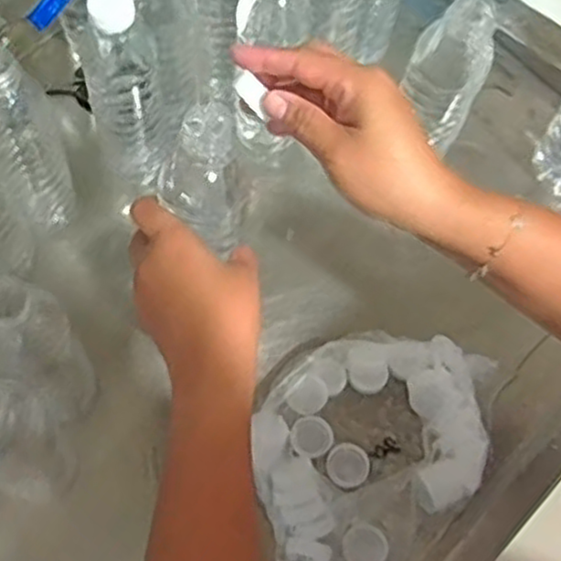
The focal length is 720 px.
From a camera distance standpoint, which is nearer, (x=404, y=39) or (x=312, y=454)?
(x=312, y=454)

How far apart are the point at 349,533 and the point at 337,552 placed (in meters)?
0.016

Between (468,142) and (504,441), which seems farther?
(468,142)

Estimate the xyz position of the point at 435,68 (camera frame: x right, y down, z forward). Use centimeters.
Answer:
(11.0, -14.9, 54.1)

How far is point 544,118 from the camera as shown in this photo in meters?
0.693

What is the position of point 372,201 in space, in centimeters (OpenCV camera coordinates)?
(4.9, -4.1, 40.2)

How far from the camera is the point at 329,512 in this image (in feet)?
1.639

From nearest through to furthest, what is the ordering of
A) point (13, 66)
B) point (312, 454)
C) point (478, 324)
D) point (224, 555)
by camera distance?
1. point (224, 555)
2. point (13, 66)
3. point (312, 454)
4. point (478, 324)

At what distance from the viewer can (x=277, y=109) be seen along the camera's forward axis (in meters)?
0.412

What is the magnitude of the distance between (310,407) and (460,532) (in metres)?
0.141

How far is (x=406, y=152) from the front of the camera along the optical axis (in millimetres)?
396

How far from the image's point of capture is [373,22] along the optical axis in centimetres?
63.8

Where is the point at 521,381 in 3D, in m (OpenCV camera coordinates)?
(0.190, 0.083, 0.578)

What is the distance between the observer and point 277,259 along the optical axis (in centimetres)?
60.0

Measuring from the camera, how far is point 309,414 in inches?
21.37

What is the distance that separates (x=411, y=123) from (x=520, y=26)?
0.398 meters

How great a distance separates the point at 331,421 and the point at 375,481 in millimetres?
59

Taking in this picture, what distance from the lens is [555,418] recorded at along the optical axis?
559 mm

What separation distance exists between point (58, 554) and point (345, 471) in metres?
0.223

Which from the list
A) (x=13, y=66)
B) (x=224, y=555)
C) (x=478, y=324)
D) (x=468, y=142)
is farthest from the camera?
(x=468, y=142)

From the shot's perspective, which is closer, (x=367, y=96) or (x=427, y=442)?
(x=367, y=96)

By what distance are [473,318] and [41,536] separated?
382 millimetres

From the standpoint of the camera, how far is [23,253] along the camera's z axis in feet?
1.919
